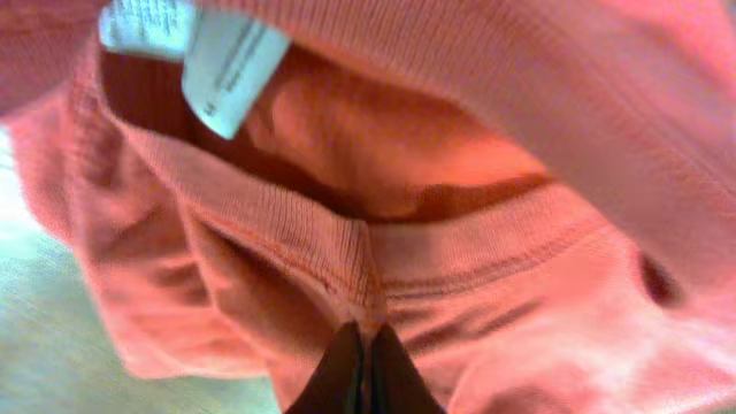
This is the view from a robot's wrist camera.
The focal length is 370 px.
What's the depth of the point at (17, 205) in this frame? (in mm)
Answer: about 172 mm
The point at (62, 262) to the point at (266, 382), how far? (in mm)
Answer: about 116 mm
Could you estimate how far the point at (59, 278) is from the camera? (in mm)
Answer: about 182 mm
